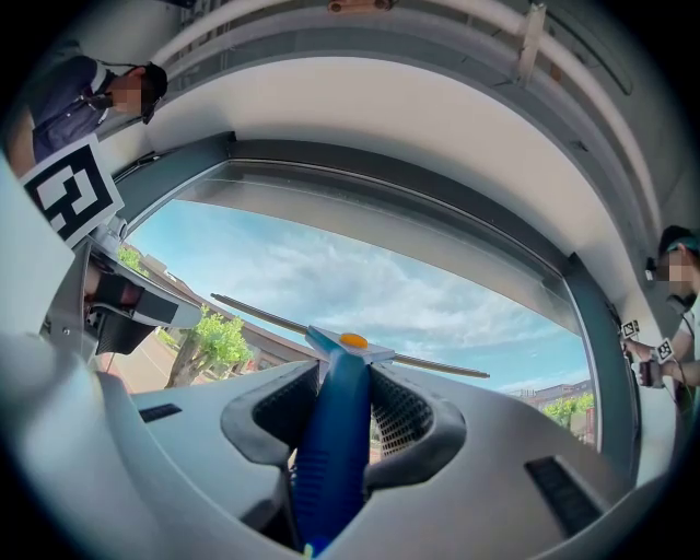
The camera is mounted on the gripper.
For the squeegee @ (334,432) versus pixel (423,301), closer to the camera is the squeegee @ (334,432).
